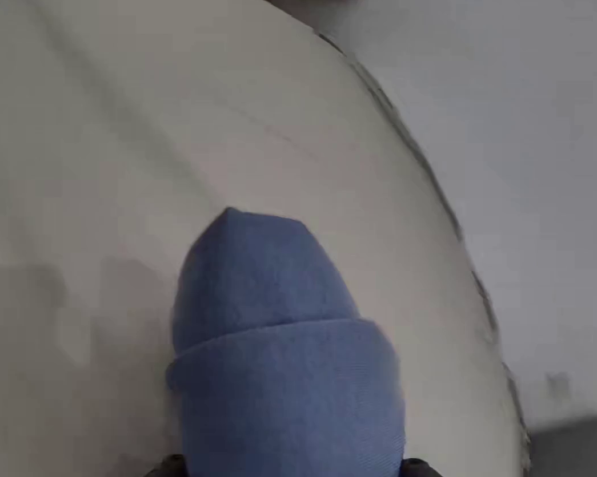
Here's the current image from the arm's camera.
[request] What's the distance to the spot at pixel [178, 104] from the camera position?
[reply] 26.1 centimetres
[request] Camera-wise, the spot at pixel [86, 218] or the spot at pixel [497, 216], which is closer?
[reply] the spot at pixel [86, 218]
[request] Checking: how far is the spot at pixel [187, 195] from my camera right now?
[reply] 22.4 centimetres
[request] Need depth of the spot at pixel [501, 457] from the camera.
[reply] 67.2 centimetres
